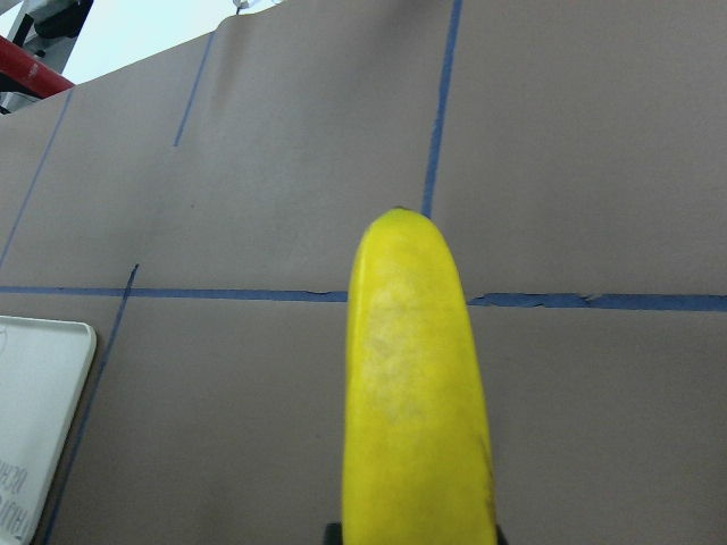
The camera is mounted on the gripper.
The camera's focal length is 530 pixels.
Range to point (449, 140)? Report lengths in mm. Tell me briefly.
Its depth is about 457 mm.
Range to point (395, 409)? Report lengths in mm. Tell me briefly.
Its depth is about 124 mm.
Range to point (582, 102)? Report lengths in mm. Tell me briefly.
Its depth is about 400 mm.
